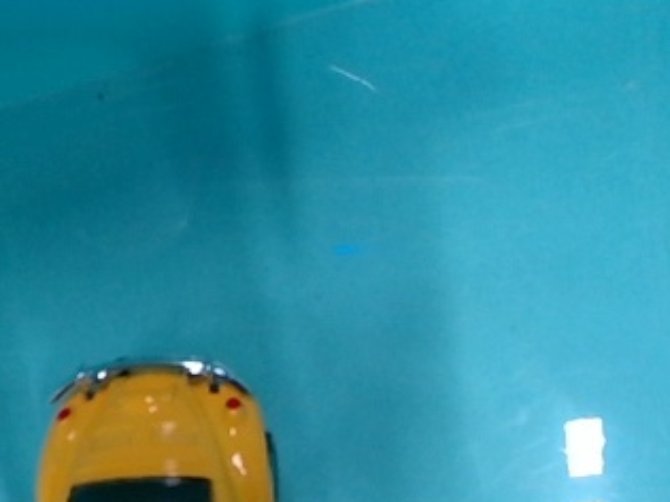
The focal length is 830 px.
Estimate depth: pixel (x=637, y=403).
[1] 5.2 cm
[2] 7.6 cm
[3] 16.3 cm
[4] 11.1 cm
3
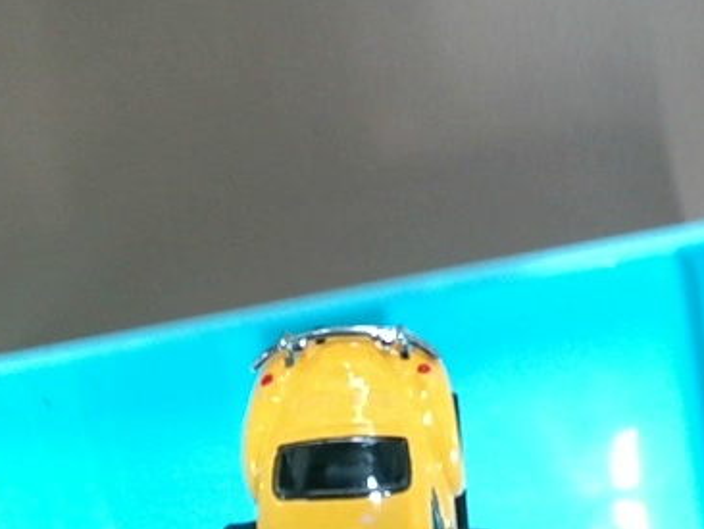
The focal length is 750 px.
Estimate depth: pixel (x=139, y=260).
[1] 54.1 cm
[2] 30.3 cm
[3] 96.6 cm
2
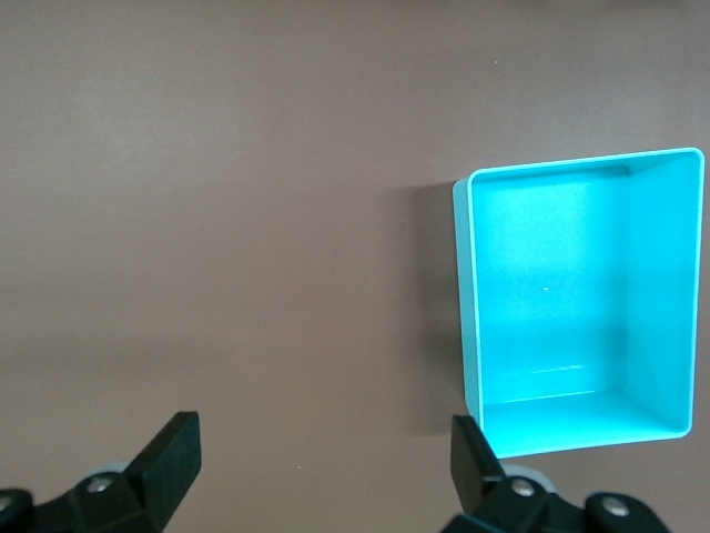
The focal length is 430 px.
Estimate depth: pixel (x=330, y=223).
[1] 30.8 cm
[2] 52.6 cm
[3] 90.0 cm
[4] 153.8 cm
2
